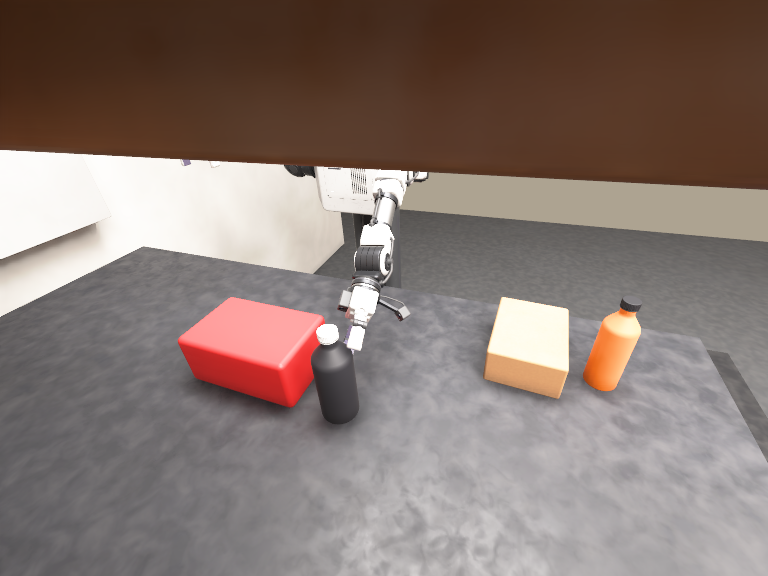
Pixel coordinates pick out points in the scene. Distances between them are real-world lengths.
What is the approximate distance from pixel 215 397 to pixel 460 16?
2.933 feet

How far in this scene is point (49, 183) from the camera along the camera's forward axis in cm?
111.1

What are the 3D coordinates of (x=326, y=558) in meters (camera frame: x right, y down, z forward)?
(-0.086, 0.406, 0.525)

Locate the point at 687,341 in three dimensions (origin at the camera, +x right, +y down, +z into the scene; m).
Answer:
(0.753, 0.133, 0.868)

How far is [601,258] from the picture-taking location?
9.654ft

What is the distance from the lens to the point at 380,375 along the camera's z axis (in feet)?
2.698

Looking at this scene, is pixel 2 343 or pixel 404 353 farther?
pixel 2 343

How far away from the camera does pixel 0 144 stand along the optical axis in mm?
70

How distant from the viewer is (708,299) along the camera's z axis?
240.9 cm

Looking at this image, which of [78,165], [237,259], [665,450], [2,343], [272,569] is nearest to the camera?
[272,569]

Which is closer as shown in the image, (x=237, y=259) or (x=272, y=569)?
(x=272, y=569)

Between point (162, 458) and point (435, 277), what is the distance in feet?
7.671

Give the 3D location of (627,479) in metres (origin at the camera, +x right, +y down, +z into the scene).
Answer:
(0.417, 0.328, 0.599)

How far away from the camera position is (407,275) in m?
2.861

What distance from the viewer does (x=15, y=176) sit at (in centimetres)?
103.3

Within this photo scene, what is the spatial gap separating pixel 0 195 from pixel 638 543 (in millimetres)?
1694

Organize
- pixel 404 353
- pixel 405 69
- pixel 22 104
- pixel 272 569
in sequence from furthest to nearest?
pixel 404 353 → pixel 272 569 → pixel 22 104 → pixel 405 69

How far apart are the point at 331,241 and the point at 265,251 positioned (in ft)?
2.992

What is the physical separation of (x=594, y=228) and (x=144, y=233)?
3.667 meters

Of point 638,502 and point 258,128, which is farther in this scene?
point 638,502

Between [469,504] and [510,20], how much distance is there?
67.9cm

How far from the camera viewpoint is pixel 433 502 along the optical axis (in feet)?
1.913

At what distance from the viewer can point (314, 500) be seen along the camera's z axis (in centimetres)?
59.5
